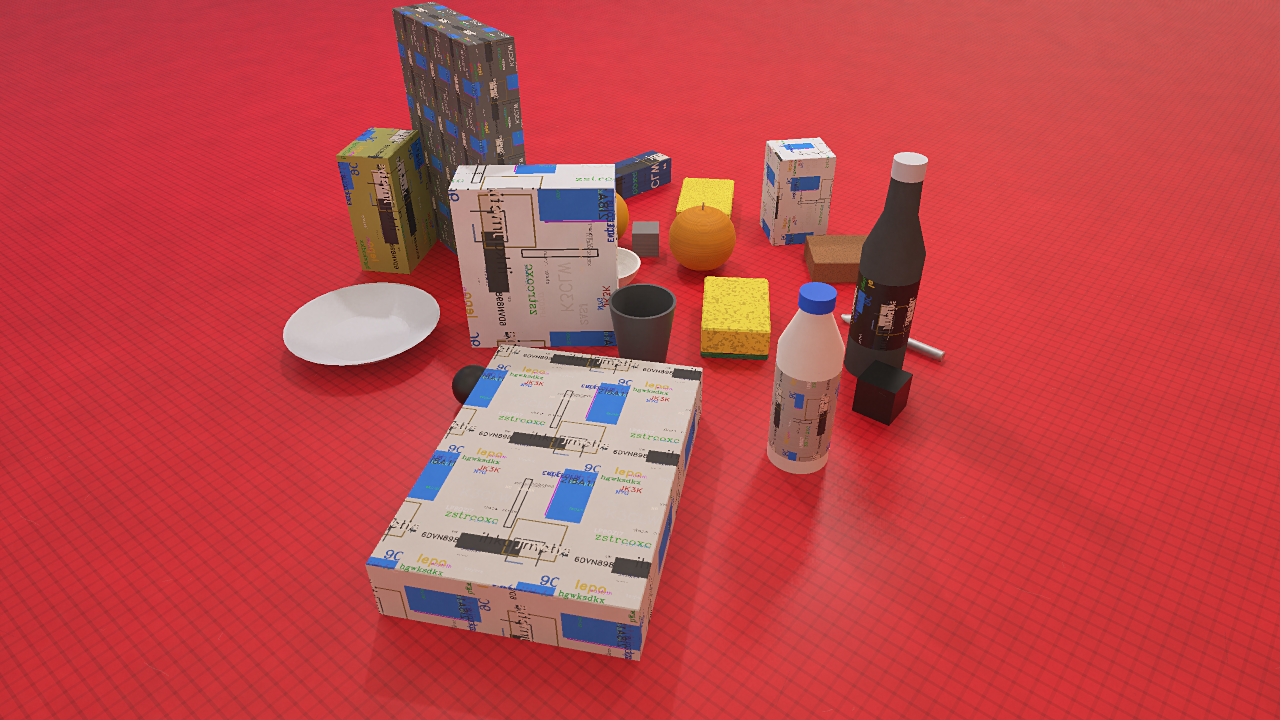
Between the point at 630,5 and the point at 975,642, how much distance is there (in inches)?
77.64

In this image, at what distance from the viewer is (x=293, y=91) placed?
5.462 feet

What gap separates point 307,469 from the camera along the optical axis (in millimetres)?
777

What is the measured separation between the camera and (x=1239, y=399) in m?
0.85

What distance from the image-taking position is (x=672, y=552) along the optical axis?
0.69 meters

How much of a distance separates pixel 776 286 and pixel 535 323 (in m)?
0.31

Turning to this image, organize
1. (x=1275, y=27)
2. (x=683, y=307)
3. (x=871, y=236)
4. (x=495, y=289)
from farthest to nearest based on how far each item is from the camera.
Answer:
1. (x=1275, y=27)
2. (x=683, y=307)
3. (x=495, y=289)
4. (x=871, y=236)

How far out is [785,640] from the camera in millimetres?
622

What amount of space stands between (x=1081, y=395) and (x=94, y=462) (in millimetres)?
957

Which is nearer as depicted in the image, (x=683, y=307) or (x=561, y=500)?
(x=561, y=500)

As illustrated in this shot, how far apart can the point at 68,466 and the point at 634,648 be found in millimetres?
566

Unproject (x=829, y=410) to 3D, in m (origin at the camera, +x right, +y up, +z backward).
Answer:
(0.163, -0.044, -0.731)

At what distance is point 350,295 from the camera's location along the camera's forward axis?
0.99m

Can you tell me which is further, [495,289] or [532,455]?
[495,289]

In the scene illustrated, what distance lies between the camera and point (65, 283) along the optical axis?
106.0 cm

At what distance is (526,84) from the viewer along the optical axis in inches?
66.37

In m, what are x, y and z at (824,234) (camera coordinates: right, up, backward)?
(0.244, 0.166, -1.122)
